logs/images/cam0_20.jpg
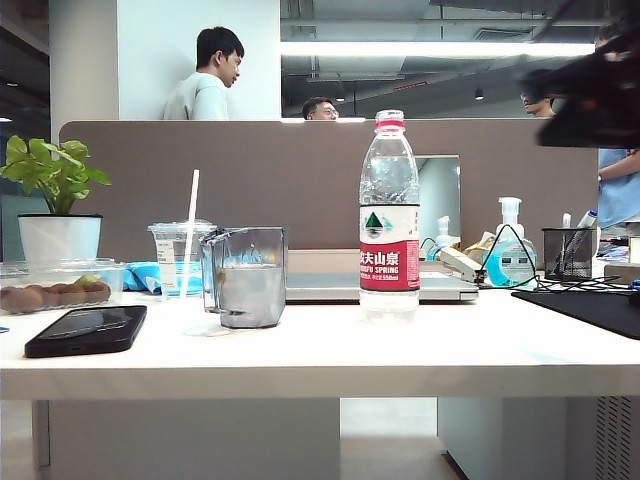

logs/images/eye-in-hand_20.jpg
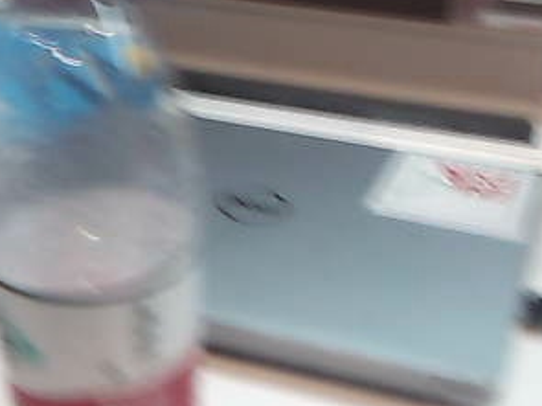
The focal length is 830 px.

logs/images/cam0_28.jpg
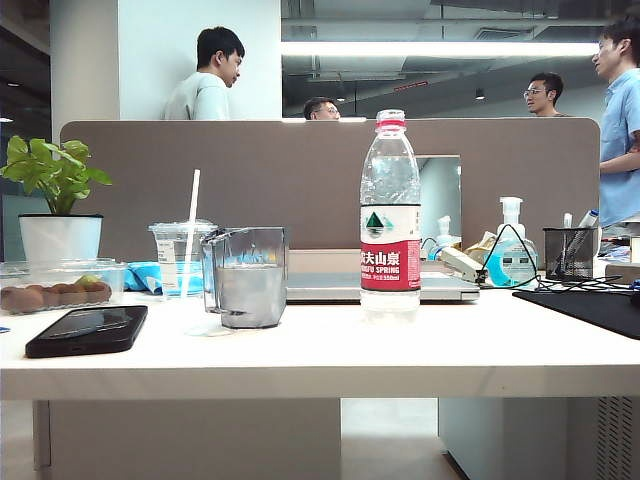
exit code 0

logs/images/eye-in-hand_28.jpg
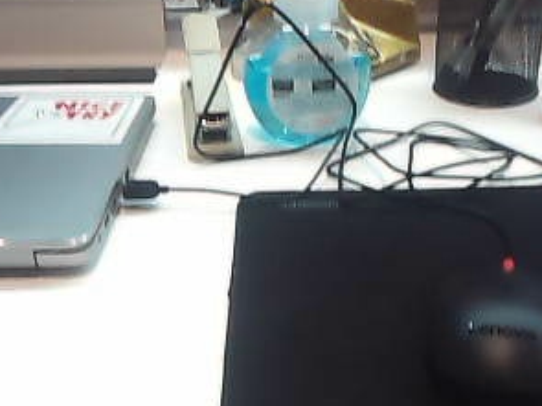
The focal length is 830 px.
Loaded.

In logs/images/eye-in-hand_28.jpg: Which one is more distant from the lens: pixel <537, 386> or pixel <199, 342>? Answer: Pixel <199, 342>.
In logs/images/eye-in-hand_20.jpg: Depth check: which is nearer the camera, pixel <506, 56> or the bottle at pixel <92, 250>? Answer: The bottle at pixel <92, 250>.
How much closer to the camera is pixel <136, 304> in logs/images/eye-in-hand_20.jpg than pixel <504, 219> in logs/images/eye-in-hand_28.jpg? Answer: 228 mm.
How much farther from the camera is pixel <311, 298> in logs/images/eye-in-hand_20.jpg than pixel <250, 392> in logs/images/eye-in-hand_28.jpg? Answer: 63 mm.
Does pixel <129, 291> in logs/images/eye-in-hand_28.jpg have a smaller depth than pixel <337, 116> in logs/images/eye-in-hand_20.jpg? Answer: Yes.
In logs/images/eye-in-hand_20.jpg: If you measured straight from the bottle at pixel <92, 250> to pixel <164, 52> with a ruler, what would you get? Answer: 580 mm.
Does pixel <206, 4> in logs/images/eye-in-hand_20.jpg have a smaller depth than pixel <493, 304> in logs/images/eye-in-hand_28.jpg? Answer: No.
